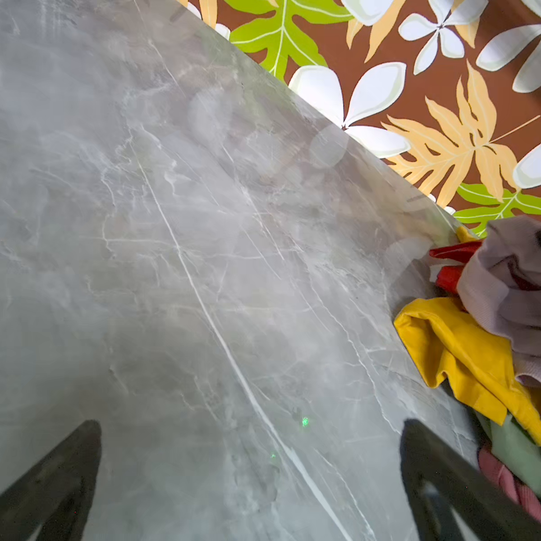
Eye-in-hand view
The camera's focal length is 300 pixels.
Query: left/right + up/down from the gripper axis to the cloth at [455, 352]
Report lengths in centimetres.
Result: 19.4 to the right, then 10.6 down
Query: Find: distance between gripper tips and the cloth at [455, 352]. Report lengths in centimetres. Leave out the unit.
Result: 27.1
